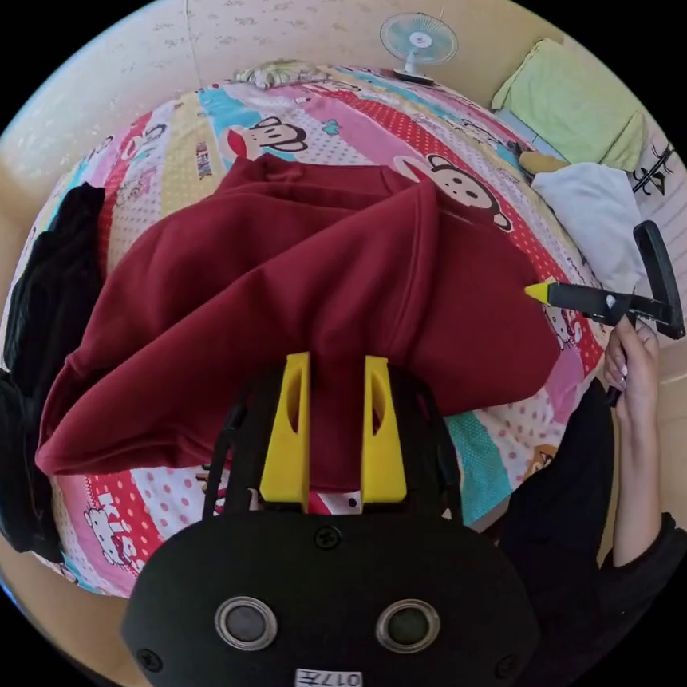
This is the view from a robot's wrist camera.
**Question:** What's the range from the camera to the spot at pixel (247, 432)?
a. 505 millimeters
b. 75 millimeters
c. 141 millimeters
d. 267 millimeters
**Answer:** b

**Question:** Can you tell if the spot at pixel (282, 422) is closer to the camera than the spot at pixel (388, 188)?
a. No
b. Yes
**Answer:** b

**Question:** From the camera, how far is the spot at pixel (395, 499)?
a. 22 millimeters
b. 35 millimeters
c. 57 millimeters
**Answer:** c

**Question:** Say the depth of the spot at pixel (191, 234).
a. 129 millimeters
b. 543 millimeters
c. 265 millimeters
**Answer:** a

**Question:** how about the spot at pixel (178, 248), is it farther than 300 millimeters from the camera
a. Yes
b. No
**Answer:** b

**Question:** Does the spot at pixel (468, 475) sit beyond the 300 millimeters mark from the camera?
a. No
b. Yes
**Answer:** a

